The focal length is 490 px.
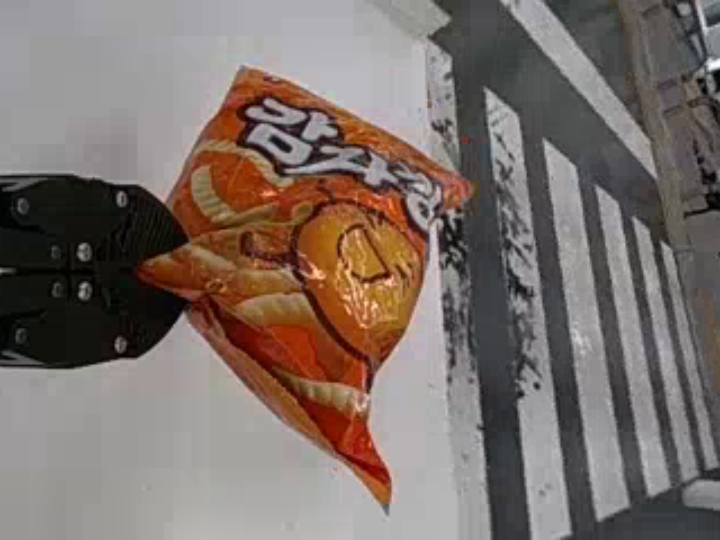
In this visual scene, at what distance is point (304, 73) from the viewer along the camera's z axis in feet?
1.54

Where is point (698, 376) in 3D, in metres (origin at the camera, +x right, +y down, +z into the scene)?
(3.428, 1.086, 5.122)

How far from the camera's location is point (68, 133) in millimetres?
293

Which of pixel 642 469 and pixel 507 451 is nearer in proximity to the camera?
pixel 507 451

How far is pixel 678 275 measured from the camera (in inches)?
214.82

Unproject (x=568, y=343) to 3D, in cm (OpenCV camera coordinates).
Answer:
(116.1, 41.0, 280.1)

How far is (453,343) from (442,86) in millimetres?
1213

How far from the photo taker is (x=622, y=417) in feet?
10.54

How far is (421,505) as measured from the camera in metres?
0.46

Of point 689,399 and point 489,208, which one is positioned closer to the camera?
point 489,208

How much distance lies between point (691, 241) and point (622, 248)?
7.708 ft

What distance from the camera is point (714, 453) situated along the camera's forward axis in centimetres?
490.8

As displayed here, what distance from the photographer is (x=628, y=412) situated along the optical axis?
130.87 inches

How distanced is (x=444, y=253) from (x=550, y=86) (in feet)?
7.31

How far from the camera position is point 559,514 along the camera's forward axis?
229.4cm

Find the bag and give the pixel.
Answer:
(334, 259)

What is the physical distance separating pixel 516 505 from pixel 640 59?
6.04 meters

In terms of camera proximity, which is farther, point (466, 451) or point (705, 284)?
point (705, 284)
